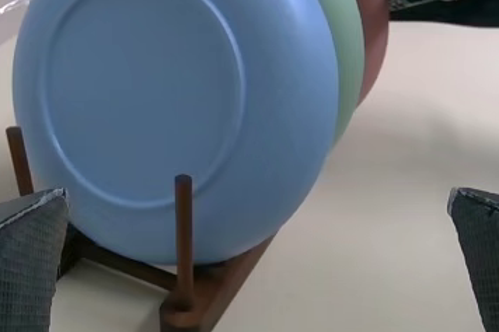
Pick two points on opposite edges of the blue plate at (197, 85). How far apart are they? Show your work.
Real size: about 16.5 cm
Endpoints: (13, 85), (337, 85)
Apparent size = 337 - 13 = 324 px
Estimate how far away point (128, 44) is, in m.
0.253
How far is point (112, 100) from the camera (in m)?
0.263
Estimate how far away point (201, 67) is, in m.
0.247
